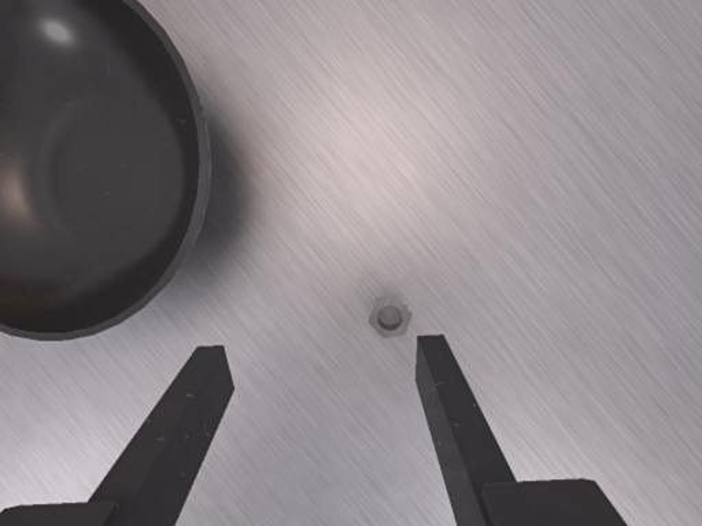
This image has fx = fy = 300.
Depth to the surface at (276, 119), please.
About 5.1 inches from the camera.
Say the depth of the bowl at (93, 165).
5.4 inches.
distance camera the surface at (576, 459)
About 5.0 inches.
